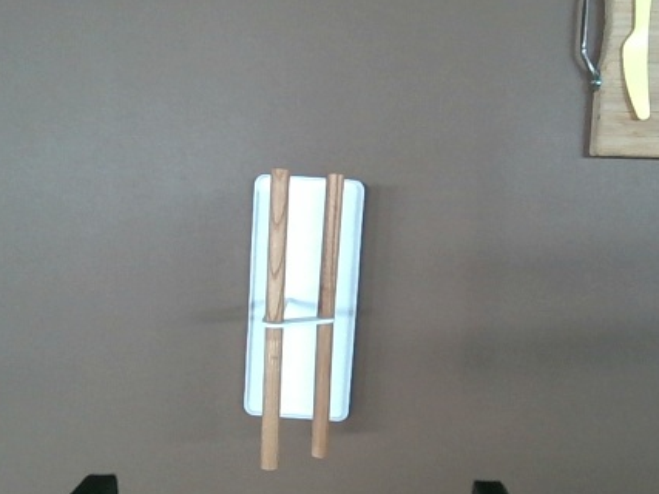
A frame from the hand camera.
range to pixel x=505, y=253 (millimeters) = 591
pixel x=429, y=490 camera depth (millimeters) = 607
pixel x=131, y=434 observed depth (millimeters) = 608
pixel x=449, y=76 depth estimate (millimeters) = 582
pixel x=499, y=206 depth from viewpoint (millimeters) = 588
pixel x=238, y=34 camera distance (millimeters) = 583
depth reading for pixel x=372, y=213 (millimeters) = 592
